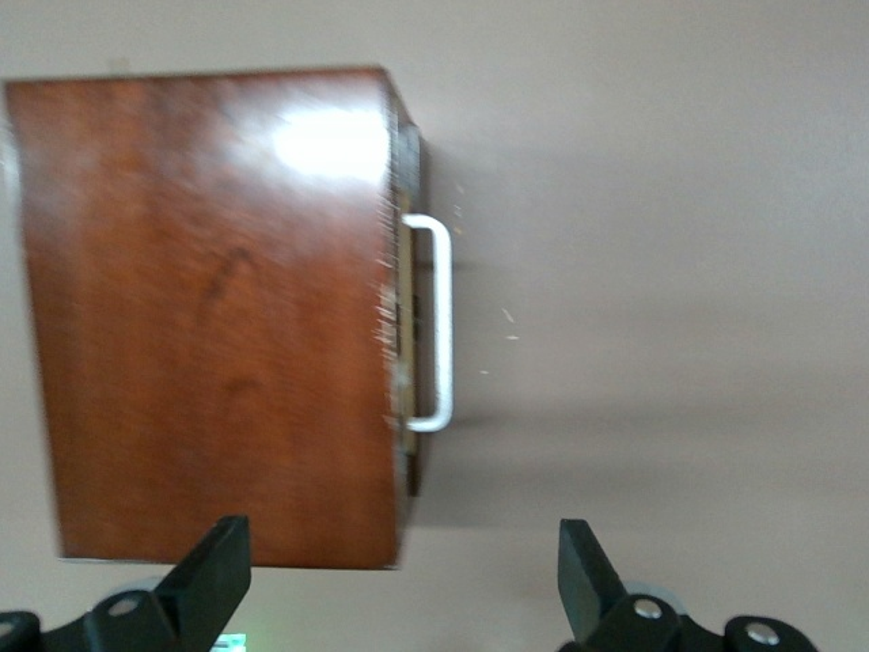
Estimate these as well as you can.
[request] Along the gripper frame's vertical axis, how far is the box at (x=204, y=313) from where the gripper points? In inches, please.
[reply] up 2.3
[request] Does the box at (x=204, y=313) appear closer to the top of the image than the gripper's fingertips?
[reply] yes
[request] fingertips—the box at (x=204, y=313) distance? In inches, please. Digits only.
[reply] 10.1
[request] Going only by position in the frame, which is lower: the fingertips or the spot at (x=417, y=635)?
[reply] the spot at (x=417, y=635)
